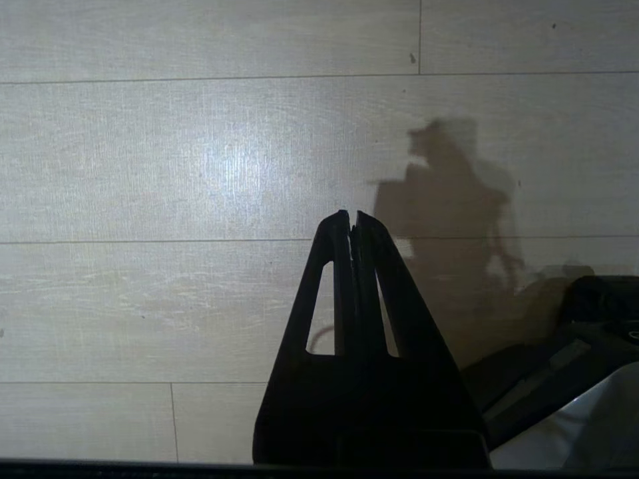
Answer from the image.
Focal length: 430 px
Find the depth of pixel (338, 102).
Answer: 0.517 m
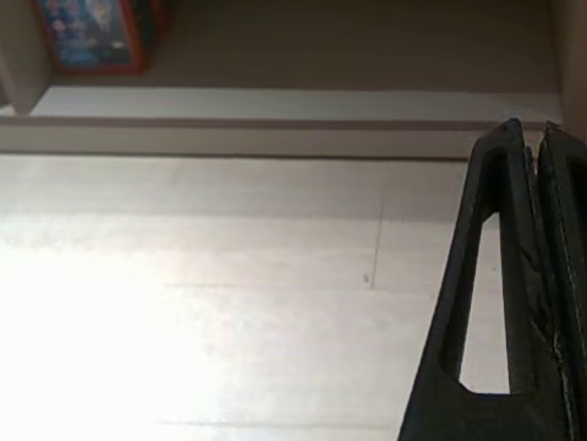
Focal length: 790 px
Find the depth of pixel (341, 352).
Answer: 0.953 m
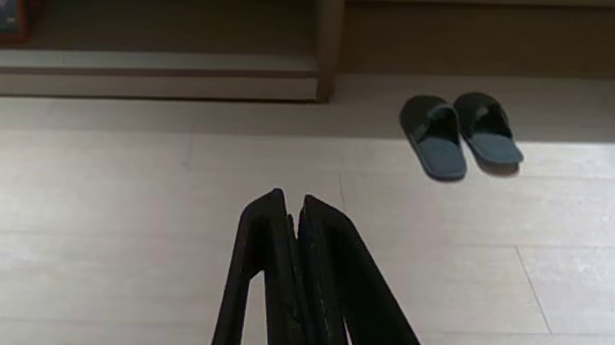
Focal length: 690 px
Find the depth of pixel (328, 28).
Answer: 1.441 m
